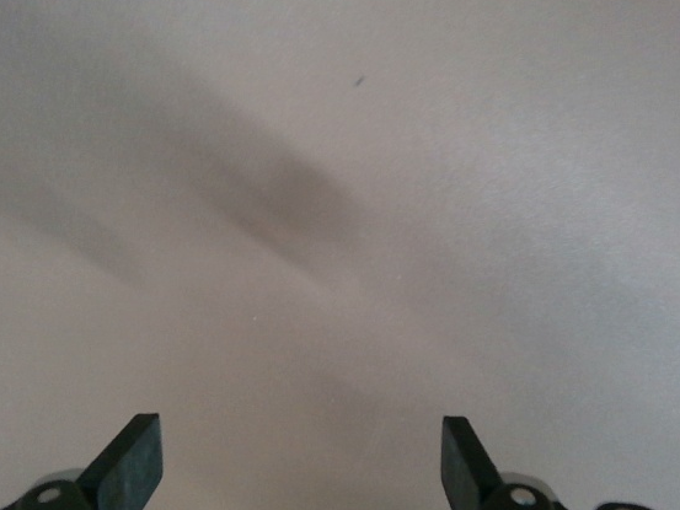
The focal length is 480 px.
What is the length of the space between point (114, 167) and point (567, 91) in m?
0.196

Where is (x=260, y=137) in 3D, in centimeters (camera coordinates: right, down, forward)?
(-3.4, -5.1, 20.5)

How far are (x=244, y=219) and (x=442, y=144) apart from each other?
94 mm

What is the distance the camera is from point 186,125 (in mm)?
203

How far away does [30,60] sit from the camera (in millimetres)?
194

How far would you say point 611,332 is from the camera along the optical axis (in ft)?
0.782

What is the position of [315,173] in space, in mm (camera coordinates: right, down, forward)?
(-11, -36, 211)

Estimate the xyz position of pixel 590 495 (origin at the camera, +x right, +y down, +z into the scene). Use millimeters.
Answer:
(147, 141, 277)

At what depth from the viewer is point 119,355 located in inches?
9.62

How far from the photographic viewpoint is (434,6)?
187 mm

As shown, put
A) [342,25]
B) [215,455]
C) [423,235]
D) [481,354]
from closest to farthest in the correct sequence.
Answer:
[342,25]
[423,235]
[481,354]
[215,455]

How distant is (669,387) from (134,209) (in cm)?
28.4

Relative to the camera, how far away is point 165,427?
0.857ft

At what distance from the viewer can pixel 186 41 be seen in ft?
0.628

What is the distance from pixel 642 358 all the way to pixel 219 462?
0.772 ft

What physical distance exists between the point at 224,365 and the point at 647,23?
0.790ft

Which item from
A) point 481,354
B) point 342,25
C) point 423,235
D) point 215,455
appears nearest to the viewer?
point 342,25

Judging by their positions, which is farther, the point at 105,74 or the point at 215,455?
the point at 215,455

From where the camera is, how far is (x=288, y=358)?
0.802ft

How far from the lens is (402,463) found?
0.269 metres

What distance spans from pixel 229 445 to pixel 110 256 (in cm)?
12.4

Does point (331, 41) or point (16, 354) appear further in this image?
point (16, 354)

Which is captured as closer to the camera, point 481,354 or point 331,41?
point 331,41
